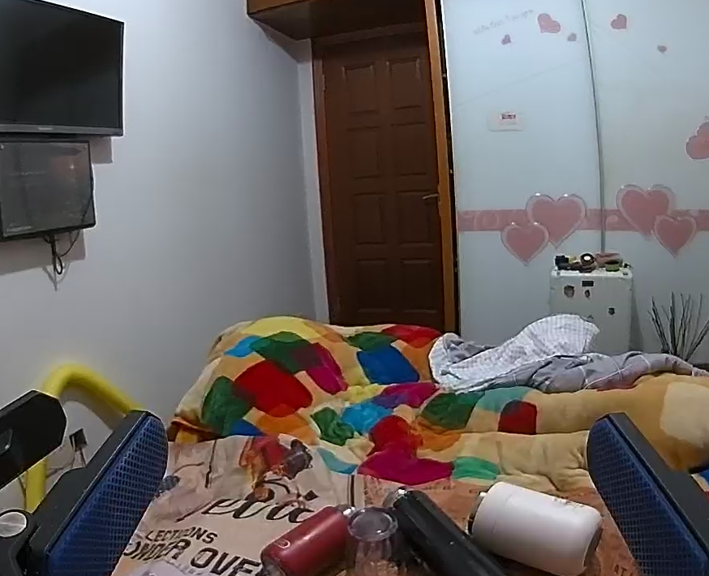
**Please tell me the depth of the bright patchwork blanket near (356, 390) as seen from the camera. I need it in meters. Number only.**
1.228

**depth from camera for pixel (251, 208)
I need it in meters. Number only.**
2.645

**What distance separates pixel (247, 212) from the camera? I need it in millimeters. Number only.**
2607

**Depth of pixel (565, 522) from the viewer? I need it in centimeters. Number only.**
44.8

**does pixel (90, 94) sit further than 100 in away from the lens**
no

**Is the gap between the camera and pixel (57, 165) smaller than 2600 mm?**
yes

